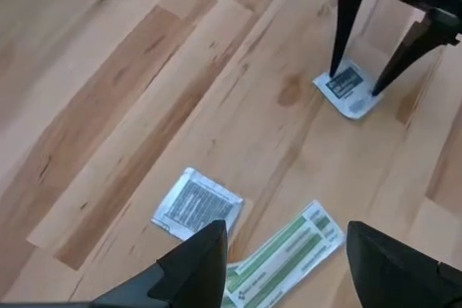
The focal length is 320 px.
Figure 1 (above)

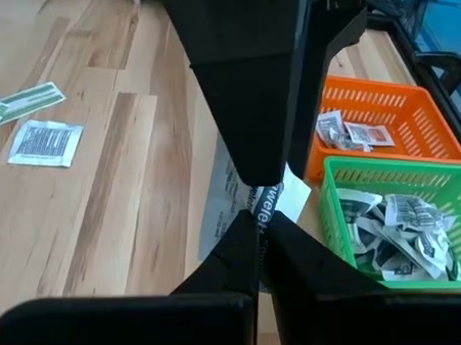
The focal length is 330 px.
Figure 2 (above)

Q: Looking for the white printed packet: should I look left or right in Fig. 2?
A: Left
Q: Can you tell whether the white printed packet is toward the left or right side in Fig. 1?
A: Right
